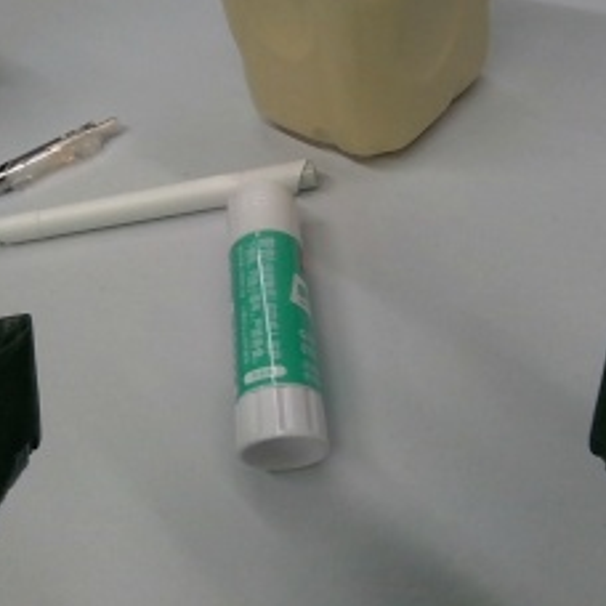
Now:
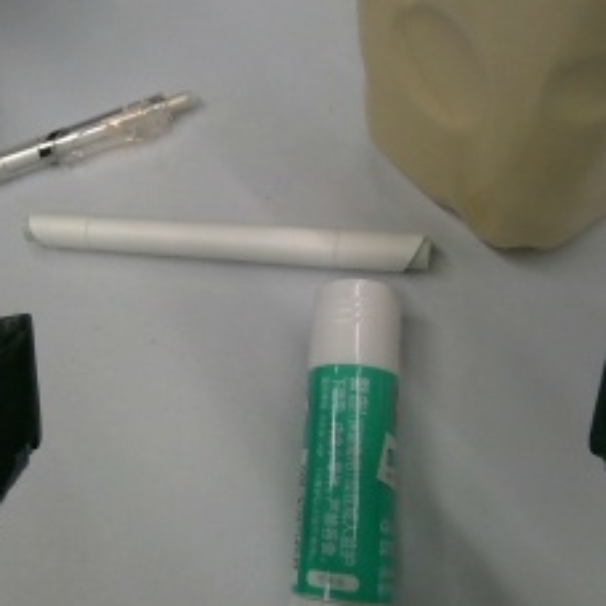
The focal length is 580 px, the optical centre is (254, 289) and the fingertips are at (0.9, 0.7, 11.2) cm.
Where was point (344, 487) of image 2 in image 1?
[264, 310]
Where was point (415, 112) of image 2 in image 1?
[276, 57]
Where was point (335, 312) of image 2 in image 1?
[242, 203]
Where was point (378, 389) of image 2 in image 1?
[283, 245]
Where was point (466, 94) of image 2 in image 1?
[300, 17]
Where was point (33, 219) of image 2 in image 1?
out of view
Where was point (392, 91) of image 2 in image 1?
[257, 49]
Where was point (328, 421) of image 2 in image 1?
[246, 272]
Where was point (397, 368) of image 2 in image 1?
[298, 238]
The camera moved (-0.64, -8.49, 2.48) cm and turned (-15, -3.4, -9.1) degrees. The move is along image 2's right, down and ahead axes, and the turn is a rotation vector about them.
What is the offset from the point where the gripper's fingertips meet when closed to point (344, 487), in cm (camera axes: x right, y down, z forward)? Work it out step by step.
In image 1: (264, 310)
Lens distortion: small
Without the rotation = (264, 310) rotated by (15, 3.4, 9.1) degrees = (308, 161)
Parallax in y = 161 - 487 = -326 px
Pixels from centre = 161 - 289 = -128 px
Depth = (focal length × move down - pixels from centre × move ahead) / parallax = (580 × (-8.49) - (-128) × 2.48) / (-326) = (-4924.2 - (-317.44)) / (-326) = -4606.76 / (-326) = 14.1 cm
Right of the camera = (x - centre x) × depth / focal length = (344 - 254) × 14.1 / 580 = 2.2 cm
Down from the camera = (y - centre y) × depth / focal length = (487 - 289) × 14.1 / 580 = 4.8 cm
Offset = (right, down, depth) - fingertips = (2.2, 4.8, 14.1) - (0.9, 0.7, 11.2) = (1.3, 4.1, 2.9) cm
Between the fingers? no
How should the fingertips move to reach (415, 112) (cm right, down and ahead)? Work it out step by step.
In image 1: (276, 57)
Lens distortion: small
Without the rotation = (276, 57) rotated by (15, 3.4, 9.1) degrees = (373, -136)
Parallax in y = -136 - 112 = -248 px
Pixels from centre = -136 - 289 = -425 px
Depth = (focal length × move down - pixels from centre × move ahead) / parallax = (580 × (-8.49) - (-425) × 2.48) / (-248) = (-4924.2 - (-1054)) / (-248) = -3870.2 / (-248) = 15.6 cm
Right of the camera = (x - centre x) × depth / focal length = (415 - 254) × 15.6 / 580 = 4.3 cm
Down from the camera = (y - centre y) × depth / focal length = (112 - 289) × 15.6 / 580 = -4.8 cm
Offset = (right, down, depth) - fingertips = (4.3, -4.8, 15.6) - (0.9, 0.7, 11.2) = (3.4, -5.5, 4.4) cm
Between the fingers? no
